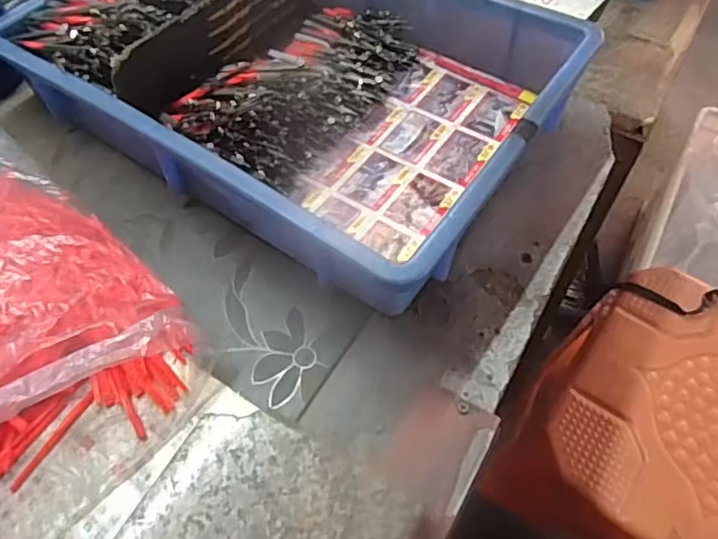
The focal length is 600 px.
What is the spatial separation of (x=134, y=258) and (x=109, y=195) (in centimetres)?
9.2

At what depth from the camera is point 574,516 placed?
1.847 ft

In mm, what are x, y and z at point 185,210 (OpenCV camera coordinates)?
(-139, -48, 469)

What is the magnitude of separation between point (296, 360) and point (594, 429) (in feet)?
1.025

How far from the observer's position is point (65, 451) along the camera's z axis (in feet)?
1.195

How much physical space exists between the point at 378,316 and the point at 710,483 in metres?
0.344

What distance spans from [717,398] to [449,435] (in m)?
0.347

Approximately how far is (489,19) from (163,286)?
0.347 meters

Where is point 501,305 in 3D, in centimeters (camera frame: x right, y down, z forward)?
(9.6, 2.3, 41.4)

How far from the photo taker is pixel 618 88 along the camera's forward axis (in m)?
0.541

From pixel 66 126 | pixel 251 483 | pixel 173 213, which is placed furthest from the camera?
pixel 66 126

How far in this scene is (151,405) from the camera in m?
0.377

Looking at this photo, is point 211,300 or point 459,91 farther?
point 459,91

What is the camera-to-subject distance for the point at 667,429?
0.558 meters

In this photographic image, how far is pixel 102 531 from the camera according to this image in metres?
0.340

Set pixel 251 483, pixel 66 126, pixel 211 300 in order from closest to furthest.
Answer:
pixel 251 483
pixel 211 300
pixel 66 126

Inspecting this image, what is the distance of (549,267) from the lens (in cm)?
42.9

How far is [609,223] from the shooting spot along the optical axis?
4.179ft

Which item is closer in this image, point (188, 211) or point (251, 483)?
point (251, 483)

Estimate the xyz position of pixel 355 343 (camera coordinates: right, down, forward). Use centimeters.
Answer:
(-0.3, 4.8, 40.2)

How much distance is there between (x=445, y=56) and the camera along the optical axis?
55.2cm

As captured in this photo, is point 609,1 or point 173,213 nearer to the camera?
point 173,213

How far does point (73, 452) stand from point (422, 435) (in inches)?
8.27
